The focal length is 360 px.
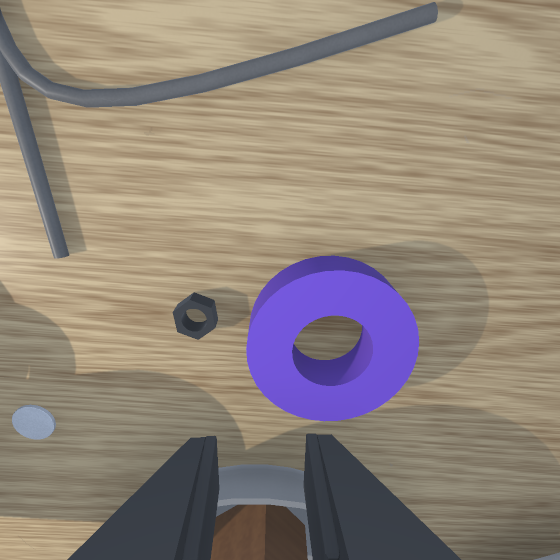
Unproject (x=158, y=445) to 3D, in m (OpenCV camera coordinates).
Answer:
(-0.061, 0.084, 0.180)

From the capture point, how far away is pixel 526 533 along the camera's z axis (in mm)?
206

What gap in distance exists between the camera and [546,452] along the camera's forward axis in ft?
0.608

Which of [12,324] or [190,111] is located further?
[12,324]

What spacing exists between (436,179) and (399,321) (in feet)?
0.185

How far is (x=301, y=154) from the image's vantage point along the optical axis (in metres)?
0.133

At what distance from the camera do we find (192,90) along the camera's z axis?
0.397ft

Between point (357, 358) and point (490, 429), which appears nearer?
point (357, 358)

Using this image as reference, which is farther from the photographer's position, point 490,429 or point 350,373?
point 490,429

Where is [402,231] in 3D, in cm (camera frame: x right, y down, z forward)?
(4.9, -2.0, 14.4)

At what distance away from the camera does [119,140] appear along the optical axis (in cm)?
13.1

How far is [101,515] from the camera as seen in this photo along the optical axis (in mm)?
197

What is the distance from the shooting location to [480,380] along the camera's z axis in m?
0.169

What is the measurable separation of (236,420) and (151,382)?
0.147 feet

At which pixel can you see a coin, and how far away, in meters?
[33,422], 0.172 meters

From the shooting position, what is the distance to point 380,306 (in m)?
0.134

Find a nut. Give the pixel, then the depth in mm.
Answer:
[191,325], 152 mm

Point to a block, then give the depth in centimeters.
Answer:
[259, 534], 16.5 centimeters

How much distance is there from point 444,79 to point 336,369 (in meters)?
0.119
